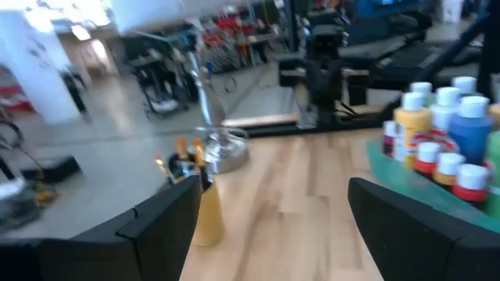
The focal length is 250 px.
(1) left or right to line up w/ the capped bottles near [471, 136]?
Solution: right
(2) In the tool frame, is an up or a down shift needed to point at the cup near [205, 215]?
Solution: down
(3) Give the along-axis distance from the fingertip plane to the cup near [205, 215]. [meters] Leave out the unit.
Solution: 0.233
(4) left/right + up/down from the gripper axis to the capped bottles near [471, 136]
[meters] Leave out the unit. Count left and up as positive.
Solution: (-0.287, -0.052)
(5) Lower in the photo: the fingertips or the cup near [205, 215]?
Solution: the cup near [205, 215]
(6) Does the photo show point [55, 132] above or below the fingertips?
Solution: above
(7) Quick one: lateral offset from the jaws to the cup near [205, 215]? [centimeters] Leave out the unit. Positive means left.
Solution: +8.4
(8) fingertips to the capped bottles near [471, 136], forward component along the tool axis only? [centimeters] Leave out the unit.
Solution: 22.7
